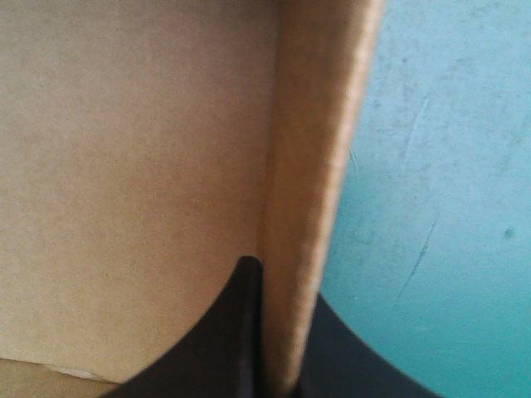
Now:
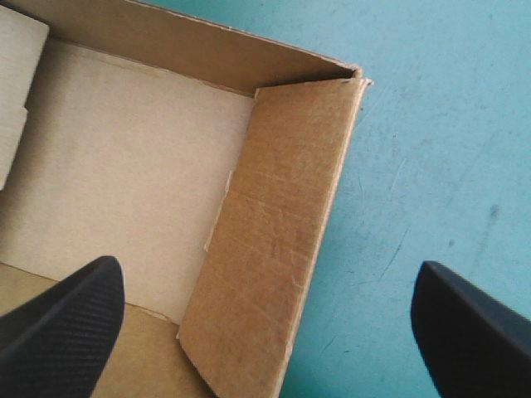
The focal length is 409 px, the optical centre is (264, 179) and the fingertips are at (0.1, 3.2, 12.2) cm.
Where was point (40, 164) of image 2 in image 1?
out of view
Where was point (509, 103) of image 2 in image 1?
out of view
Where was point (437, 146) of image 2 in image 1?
[482, 68]
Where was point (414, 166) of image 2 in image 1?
[443, 110]
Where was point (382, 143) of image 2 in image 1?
[385, 75]
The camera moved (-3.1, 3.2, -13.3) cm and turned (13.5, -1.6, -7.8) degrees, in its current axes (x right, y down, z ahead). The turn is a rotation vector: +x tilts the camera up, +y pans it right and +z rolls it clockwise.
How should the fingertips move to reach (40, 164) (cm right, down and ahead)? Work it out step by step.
In image 1: out of view, so can't triangulate
Estimated depth ≈ 29.6 cm
Right of the camera ≈ -16.0 cm
Down from the camera ≈ -1.1 cm
From the fingertips = (right, down, depth) - fingertips = (-16.0, -1.1, 29.6) - (0.1, 3.2, 12.2) = (-16.1, -4.3, 17.4) cm
Between the fingers? no
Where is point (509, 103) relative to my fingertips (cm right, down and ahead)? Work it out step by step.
In image 1: out of view, so can't triangulate
Estimated depth ≈ 30.3 cm
Right of the camera ≈ 17.9 cm
Down from the camera ≈ -5.6 cm
From the fingertips = (right, down, depth) - fingertips = (17.9, -5.6, 30.3) - (0.1, 3.2, 12.2) = (17.8, -8.8, 18.1) cm
Between the fingers? no
